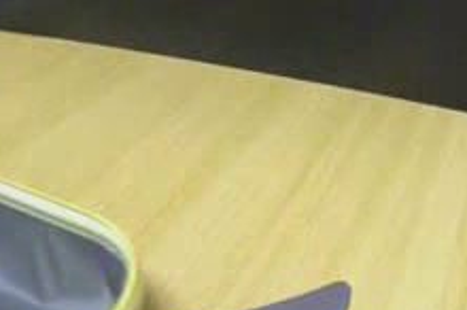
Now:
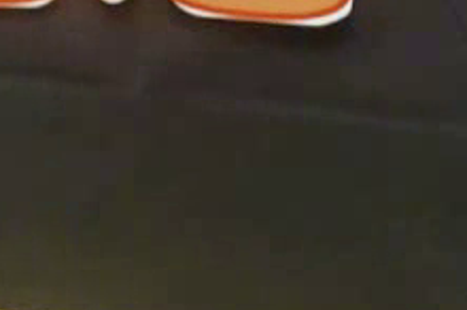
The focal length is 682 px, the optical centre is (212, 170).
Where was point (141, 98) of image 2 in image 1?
out of view
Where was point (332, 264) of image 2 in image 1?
out of view
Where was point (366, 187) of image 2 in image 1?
out of view
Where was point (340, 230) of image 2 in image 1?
out of view
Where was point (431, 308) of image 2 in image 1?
out of view
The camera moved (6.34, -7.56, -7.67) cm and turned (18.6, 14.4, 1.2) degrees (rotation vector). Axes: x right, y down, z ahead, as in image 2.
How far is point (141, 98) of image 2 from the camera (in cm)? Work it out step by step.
In image 1: out of view, so can't triangulate
Depth ≈ 57.1 cm
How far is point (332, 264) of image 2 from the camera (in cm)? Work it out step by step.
In image 1: out of view, so can't triangulate
Depth ≈ 58.8 cm
